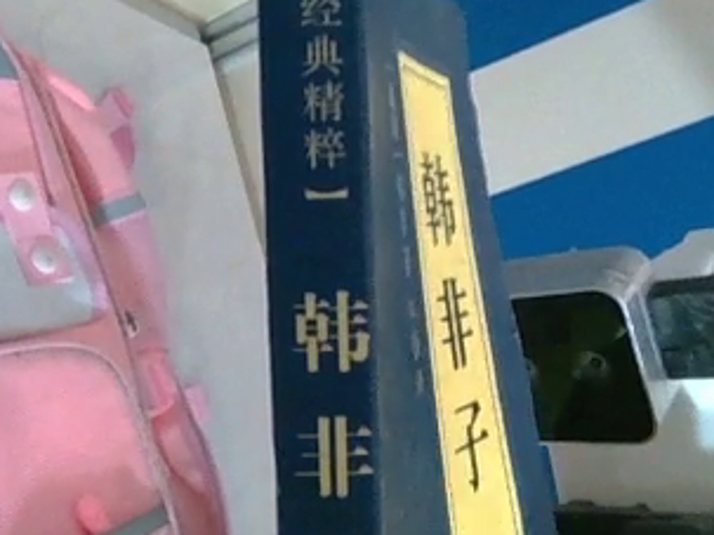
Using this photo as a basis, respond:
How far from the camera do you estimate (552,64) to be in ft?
2.638

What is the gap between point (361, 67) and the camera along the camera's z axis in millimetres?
73

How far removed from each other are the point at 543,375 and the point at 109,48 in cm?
56.2

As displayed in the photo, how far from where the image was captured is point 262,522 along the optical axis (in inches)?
26.40

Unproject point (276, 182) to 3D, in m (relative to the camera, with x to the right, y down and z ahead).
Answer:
(-0.006, -0.007, 0.072)

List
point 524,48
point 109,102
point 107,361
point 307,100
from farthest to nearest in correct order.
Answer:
point 524,48 → point 109,102 → point 107,361 → point 307,100

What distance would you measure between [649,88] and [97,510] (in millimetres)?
572

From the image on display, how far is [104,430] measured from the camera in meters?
0.435

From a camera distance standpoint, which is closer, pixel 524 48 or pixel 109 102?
pixel 109 102

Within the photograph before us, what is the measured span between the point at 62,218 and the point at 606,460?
33.5cm

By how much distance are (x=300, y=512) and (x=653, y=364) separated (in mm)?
161

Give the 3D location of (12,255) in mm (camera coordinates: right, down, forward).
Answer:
(-163, -5, 434)

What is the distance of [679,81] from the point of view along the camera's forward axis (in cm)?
76.5

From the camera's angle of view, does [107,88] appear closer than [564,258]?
No

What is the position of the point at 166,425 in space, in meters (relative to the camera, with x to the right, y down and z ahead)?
(-0.107, 0.089, 0.513)

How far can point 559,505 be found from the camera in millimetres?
232

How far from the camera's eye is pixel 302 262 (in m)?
0.072

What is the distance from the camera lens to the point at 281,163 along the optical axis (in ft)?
0.238

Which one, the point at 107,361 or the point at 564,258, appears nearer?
the point at 564,258

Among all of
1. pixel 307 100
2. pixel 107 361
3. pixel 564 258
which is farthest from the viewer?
pixel 107 361

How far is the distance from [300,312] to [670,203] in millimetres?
739

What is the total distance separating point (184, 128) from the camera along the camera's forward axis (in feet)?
2.499

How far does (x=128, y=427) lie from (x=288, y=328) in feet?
1.309
